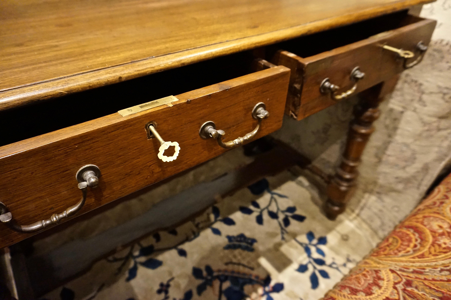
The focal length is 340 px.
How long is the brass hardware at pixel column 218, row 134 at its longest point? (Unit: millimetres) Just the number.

113

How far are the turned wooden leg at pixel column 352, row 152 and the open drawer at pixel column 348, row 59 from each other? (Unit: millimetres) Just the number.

438

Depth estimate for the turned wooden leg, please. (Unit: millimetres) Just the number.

1028

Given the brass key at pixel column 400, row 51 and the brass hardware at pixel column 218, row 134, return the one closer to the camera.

brass hardware

